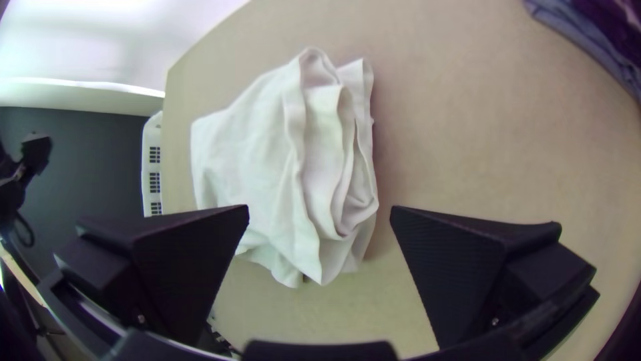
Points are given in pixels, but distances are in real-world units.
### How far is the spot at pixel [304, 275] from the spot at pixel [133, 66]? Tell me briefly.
approx 35.1 in

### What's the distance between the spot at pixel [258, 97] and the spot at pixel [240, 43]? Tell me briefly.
Straight line: 8.9 in.

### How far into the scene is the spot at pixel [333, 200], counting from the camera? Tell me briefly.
That's 6.0 in.

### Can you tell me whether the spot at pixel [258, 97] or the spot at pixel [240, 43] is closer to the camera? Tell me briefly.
The spot at pixel [258, 97] is the nearer one.

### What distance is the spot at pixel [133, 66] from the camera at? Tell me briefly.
Somewhere near 23.3 in.

